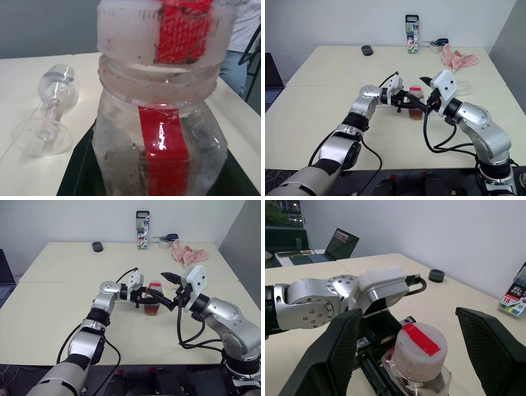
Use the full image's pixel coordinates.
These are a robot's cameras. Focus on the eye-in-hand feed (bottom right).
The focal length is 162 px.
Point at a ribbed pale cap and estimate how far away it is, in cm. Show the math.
Position in the image: (422, 351)
Opposite edges: (412, 380), (427, 324)
Span in pixels = √((427 − 412)² + (380 − 324)²) = 58 px
Actual span ≈ 4.4 cm
Distance from the camera = focal length × actual span ÷ span in pixels = 162 × 4.4 ÷ 58 = 12.3 cm
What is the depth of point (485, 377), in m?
0.073
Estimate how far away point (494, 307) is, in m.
0.568
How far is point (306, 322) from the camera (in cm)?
20.9
